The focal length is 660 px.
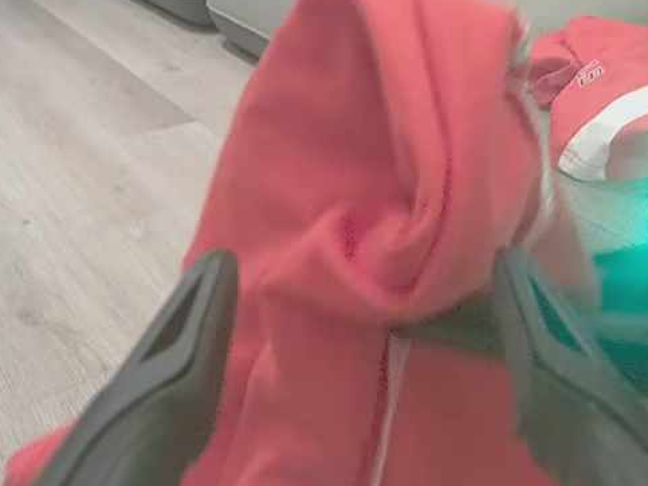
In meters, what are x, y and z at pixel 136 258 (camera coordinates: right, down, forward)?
(-0.298, 0.022, 1.079)

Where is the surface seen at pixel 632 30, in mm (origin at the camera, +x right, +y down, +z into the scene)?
(302, -209, 603)

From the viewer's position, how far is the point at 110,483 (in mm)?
72

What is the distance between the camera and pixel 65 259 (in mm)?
1073

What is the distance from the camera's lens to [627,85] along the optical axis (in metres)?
0.559

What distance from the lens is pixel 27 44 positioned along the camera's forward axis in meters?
1.910

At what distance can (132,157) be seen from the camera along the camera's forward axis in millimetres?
1356

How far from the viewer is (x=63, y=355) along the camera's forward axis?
90.5 centimetres

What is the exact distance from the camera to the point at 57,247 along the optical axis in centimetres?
110.3

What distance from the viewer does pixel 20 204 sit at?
3.954 feet

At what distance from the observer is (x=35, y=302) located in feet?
3.252

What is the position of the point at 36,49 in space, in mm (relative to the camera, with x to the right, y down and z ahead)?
(-809, -550, 1873)
